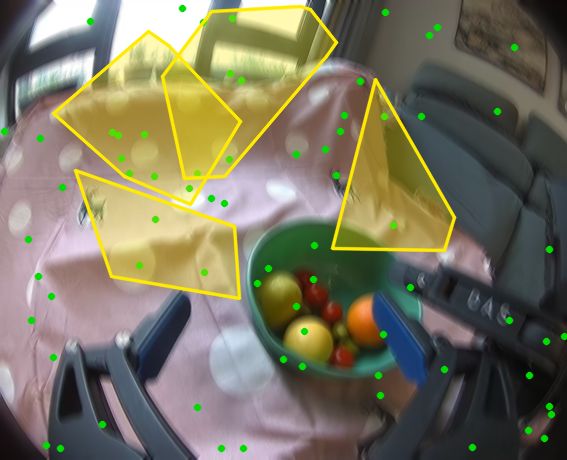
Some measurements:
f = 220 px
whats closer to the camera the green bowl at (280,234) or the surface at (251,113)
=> The green bowl at (280,234)
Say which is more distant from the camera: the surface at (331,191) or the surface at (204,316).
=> The surface at (331,191)
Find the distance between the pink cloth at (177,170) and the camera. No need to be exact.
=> 17 in
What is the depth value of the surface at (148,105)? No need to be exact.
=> 16 in
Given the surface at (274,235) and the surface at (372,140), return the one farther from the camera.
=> The surface at (372,140)
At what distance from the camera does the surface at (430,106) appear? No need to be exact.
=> 26 in
